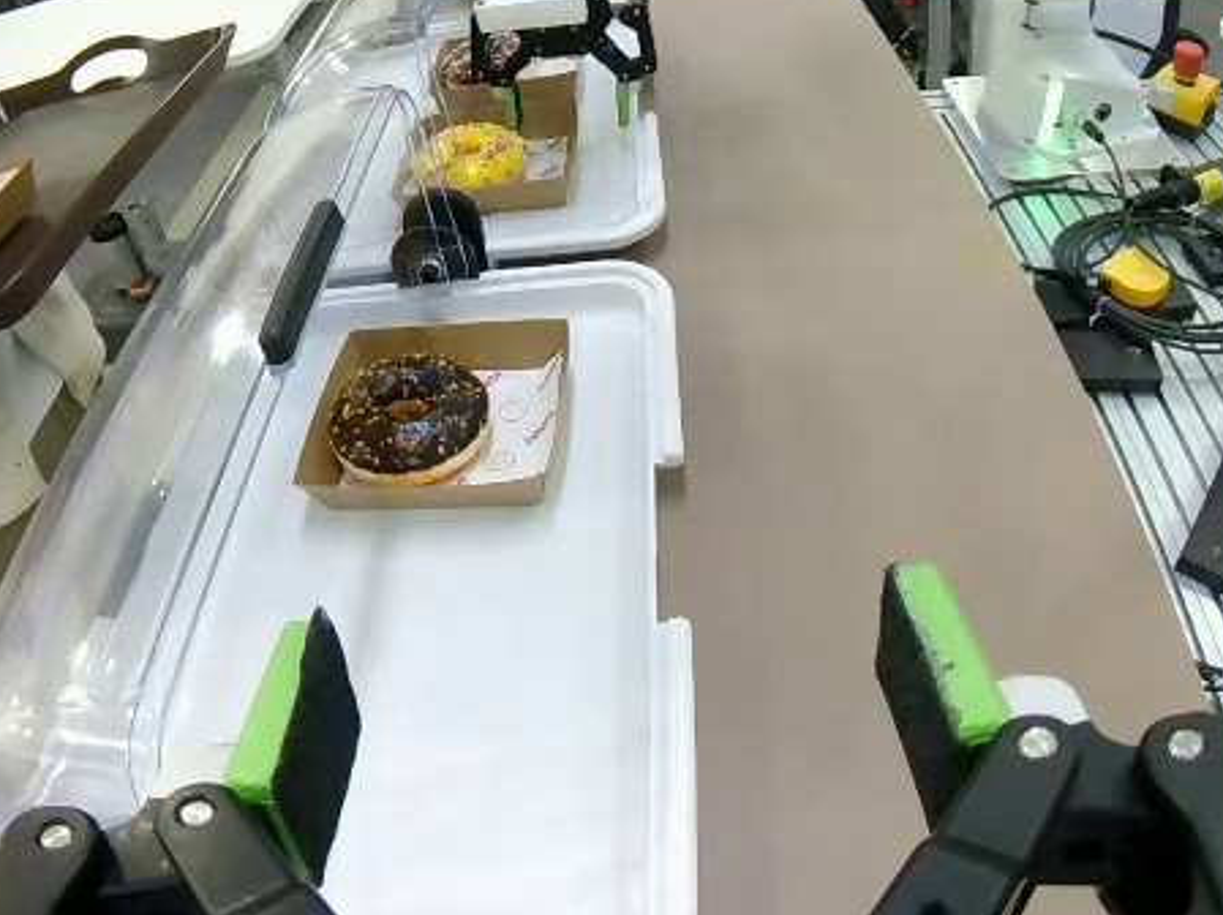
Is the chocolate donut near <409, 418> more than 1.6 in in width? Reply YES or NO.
YES

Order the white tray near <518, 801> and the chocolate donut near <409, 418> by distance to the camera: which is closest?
The white tray

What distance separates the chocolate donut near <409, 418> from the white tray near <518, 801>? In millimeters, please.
About 232 mm

